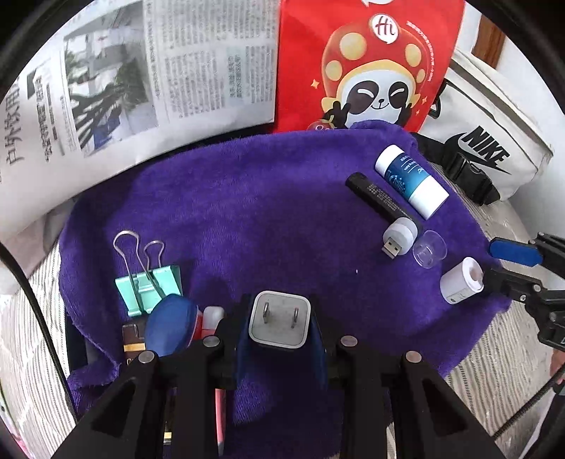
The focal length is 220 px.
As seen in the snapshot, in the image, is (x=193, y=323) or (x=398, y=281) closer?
(x=193, y=323)

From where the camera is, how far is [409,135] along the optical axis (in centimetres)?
18.8

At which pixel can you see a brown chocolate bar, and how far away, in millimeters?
(133, 341), 100 millimeters

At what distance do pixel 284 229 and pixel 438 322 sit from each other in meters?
0.143

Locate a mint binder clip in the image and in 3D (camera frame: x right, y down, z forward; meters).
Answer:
[150, 288], at (-0.077, 0.026, 0.112)

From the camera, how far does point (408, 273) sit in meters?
0.147

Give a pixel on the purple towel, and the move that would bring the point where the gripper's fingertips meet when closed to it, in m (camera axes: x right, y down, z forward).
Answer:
[247, 212], offset (-0.023, -0.059, 0.032)

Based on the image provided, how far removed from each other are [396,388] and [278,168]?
0.175 meters

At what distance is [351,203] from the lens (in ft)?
0.578

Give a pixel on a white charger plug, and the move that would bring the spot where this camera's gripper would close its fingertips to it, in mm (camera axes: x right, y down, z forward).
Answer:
(279, 323), offset (1, 3, -32)

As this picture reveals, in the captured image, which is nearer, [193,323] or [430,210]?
[193,323]

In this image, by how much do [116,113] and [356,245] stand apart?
0.199m

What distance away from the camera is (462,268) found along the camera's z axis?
0.118 m

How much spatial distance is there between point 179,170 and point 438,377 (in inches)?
7.72

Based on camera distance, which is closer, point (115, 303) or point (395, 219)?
point (115, 303)

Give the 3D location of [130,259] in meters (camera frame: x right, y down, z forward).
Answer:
(-0.110, 0.011, 0.134)

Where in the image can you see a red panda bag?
(371, 64)

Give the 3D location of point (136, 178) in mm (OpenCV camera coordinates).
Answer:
(-110, -51, 137)

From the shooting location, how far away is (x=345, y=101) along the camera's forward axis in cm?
16.6

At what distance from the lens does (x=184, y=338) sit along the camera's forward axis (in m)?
0.086

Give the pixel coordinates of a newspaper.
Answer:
(141, 71)

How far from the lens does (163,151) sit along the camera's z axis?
0.133 metres

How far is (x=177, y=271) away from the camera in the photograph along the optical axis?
0.404 feet
